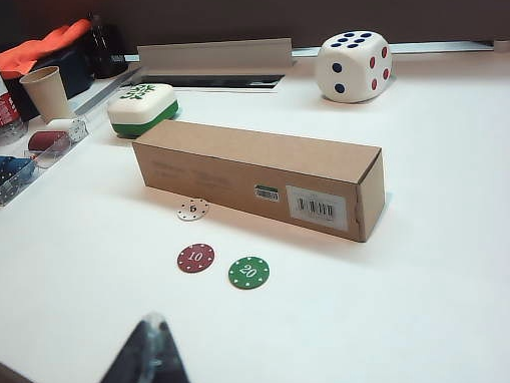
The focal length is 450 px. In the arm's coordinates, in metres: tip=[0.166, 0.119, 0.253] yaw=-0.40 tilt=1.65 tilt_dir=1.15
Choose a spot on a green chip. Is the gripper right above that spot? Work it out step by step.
Green chip: pixel (250, 271)
Where the gripper would land: below the picture
Offset right in the picture ≈ 0.003 m
Offset up in the picture ≈ 0.262 m
Picture right, in the arm's axes = (cos(yaw), sin(yaw)) = (cos(-0.40), sin(-0.40)) = (0.921, -0.389)
Picture up, in the arm's axes = (-sin(yaw), cos(yaw)) = (0.389, 0.921)
Move = offset right × picture right + offset up × picture up = 0.003 × (0.921, -0.389) + 0.262 × (0.389, 0.921) = (0.105, 0.240) m
Target = tip + move = (0.166, 0.119) + (0.105, 0.240) = (0.271, 0.359) m
Length of the move = √(0.105² + 0.240²) = 0.262 m
Lined up (within 0.02 m)? 0.262 ≥ 0.02, so no
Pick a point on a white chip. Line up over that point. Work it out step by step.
White chip: pixel (192, 209)
Where the gripper would land: below the picture
Offset right in the picture ≈ -0.054 m
Offset up in the picture ≈ 0.375 m
Picture right, in the arm's axes = (cos(yaw), sin(yaw)) = (cos(-0.40), sin(-0.40)) = (0.921, -0.389)
Picture up, in the arm's axes = (-sin(yaw), cos(yaw)) = (0.389, 0.921)
Move = offset right × picture right + offset up × picture up = -0.054 × (0.921, -0.389) + 0.375 × (0.389, 0.921) = (0.096, 0.366) m
Target = tip + move = (0.166, 0.119) + (0.096, 0.366) = (0.262, 0.485) m
Length of the move = √(0.096² + 0.366²) = 0.378 m
Already lined up (within 0.02 m)? 0.378 ≥ 0.02, so no
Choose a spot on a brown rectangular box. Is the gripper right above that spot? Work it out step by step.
Brown rectangular box: pixel (322, 185)
Where the gripper would land: below the picture
Offset right in the picture ≈ 0.083 m
Offset up in the picture ≈ 0.294 m
Picture right, in the arm's axes = (cos(yaw), sin(yaw)) = (cos(-0.40), sin(-0.40)) = (0.921, -0.389)
Picture up, in the arm's axes = (-sin(yaw), cos(yaw)) = (0.389, 0.921)
Move = offset right × picture right + offset up × picture up = 0.083 × (0.921, -0.389) + 0.294 × (0.389, 0.921) = (0.191, 0.238) m
Target = tip + move = (0.166, 0.119) + (0.191, 0.238) = (0.357, 0.357) m
Length of the move = √(0.191² + 0.238²) = 0.305 m
Lined up (within 0.02 m)? 0.305 ≥ 0.02, so no
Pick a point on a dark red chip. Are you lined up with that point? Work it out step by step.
Dark red chip: pixel (196, 257)
Where the gripper would land: below the picture
Offset right in the picture ≈ -0.049 m
Offset up in the picture ≈ 0.294 m
Picture right, in the arm's axes = (cos(yaw), sin(yaw)) = (cos(-0.40), sin(-0.40)) = (0.921, -0.389)
Picture up, in the arm's axes = (-sin(yaw), cos(yaw)) = (0.389, 0.921)
Move = offset right × picture right + offset up × picture up = -0.049 × (0.921, -0.389) + 0.294 × (0.389, 0.921) = (0.069, 0.290) m
Target = tip + move = (0.166, 0.119) + (0.069, 0.290) = (0.235, 0.409) m
Length of the move = √(0.069² + 0.290²) = 0.298 m
Lined up (within 0.02 m)? 0.298 ≥ 0.02, so no
